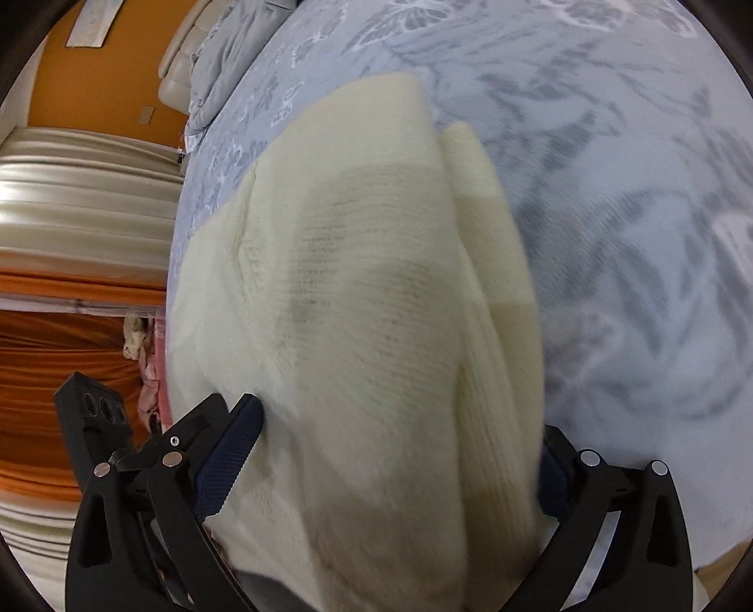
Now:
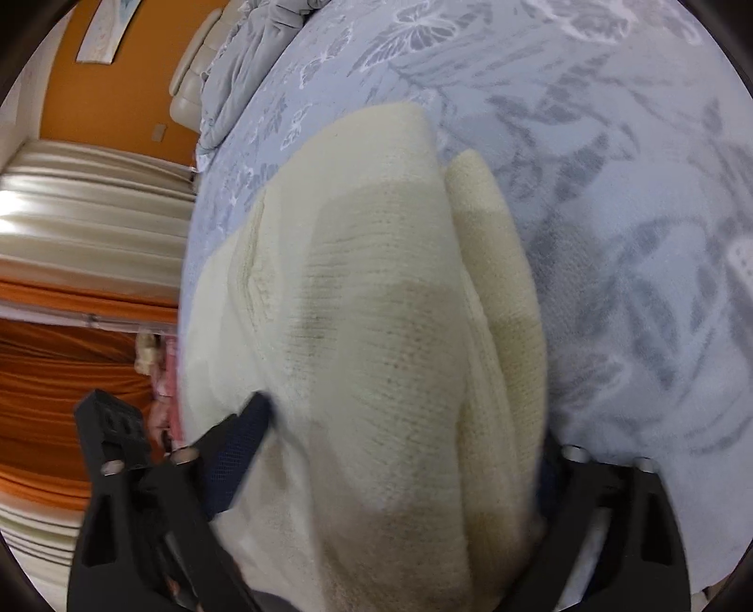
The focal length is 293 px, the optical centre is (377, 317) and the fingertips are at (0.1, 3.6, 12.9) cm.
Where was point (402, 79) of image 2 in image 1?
[395, 57]
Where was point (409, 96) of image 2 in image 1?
[402, 71]
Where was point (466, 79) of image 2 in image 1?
[459, 57]
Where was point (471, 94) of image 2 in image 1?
[463, 72]
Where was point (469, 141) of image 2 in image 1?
[460, 115]
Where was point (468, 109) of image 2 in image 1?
[460, 86]
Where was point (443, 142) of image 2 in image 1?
[435, 116]
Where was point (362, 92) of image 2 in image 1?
[355, 69]
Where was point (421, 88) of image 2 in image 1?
[414, 65]
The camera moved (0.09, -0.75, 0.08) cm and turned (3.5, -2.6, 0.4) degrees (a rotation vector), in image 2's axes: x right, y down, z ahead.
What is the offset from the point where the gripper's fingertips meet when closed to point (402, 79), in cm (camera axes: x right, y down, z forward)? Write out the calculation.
Same point in image 1: (395, 57)
Lens distortion: too large to triangulate
Estimated depth: about 15.2 cm
Right of the camera: about 1.8 cm
Down from the camera: about -16.5 cm
From the fingertips = (right, down, depth) - fingertips = (1.8, -16.5, 15.2) - (0.1, 3.6, 12.9) = (1.7, -20.1, 2.3) cm
Would closing now pinch that exact spot? no
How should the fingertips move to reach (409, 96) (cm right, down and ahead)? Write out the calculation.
Same point in image 1: (402, 71)
Lens distortion: too large to triangulate
Estimated depth: about 14.5 cm
Right of the camera: about 2.0 cm
Down from the camera: about -14.0 cm
From the fingertips = (right, down, depth) - fingertips = (2.0, -14.0, 14.5) - (0.1, 3.6, 12.9) = (1.9, -17.6, 1.6) cm
Would closing now pinch that exact spot? no
